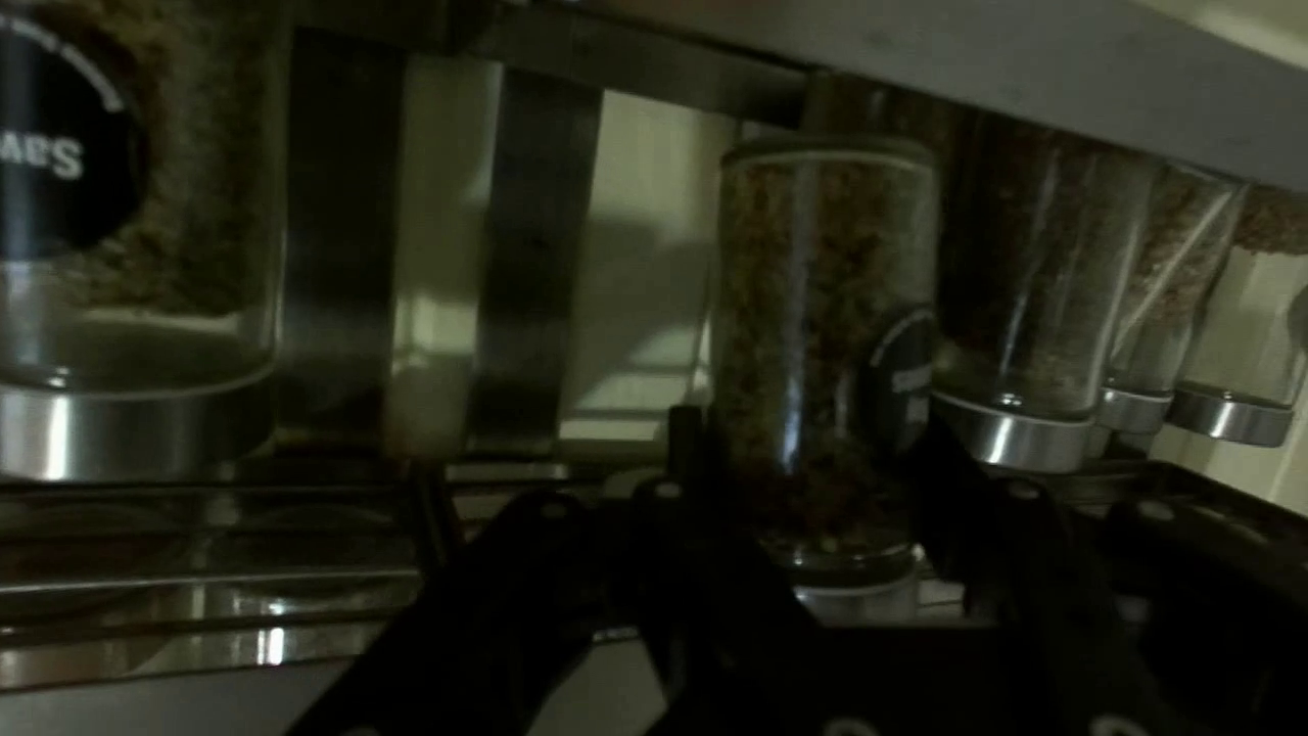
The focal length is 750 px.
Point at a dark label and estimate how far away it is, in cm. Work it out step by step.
Position in the image: (896, 369)
Edges: (891, 450), (897, 315)
Size in the image = sqrt((897 - 891)^2 + (450 - 315)^2) = 135 px
Physical size: about 2.5 cm
Distance = focal length * physical size / size in the image = 750 * 2.5 / 135 = 13.9 cm
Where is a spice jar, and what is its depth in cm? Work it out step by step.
Position in the image: (829, 197)
Edges: (809, 567), (832, 137)
Size in the image = sqrt((832 - 809)^2 + (567 - 137)^2) = 431 px
Physical size: about 7.8 cm
Distance = focal length * physical size / size in the image = 750 * 7.8 / 431 = 13.6 cm
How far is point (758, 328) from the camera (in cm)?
14.0
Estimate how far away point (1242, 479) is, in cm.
36.8
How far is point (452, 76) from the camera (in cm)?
17.8
